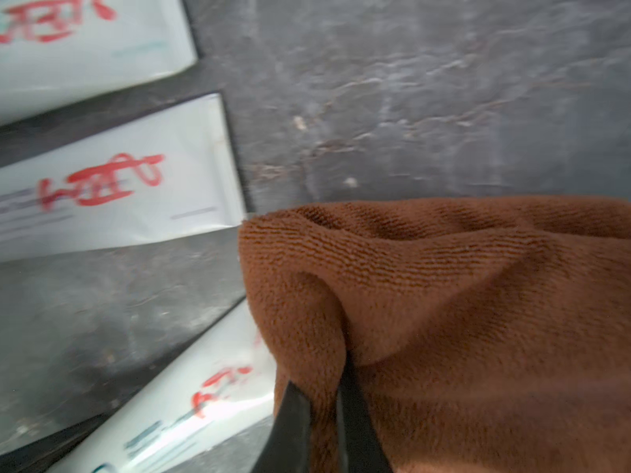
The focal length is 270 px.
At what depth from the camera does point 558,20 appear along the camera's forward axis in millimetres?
88

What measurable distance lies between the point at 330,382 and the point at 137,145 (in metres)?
0.108

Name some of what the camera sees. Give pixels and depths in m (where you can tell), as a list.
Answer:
- cloth (479, 307)
- tubes (90, 192): 0.106 m

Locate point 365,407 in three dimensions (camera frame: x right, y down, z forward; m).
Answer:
(0.014, 0.045, 0.075)

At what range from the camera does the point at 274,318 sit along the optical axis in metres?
0.079

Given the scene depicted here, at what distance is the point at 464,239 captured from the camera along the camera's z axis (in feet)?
0.289

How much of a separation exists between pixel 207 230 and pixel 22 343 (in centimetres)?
12.8

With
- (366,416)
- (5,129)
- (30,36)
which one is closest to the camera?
(366,416)

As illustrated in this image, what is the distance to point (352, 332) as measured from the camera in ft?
0.283

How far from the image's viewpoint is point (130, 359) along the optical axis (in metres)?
0.135

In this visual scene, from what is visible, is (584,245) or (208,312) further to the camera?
(208,312)

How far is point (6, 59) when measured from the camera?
0.327 feet

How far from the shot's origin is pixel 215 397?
0.118m

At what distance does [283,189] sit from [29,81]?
0.341ft

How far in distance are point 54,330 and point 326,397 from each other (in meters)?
0.152

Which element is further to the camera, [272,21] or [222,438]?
[222,438]

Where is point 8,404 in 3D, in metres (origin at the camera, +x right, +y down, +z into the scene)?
(-0.171, 0.087, 0.152)

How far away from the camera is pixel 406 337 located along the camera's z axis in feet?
0.300
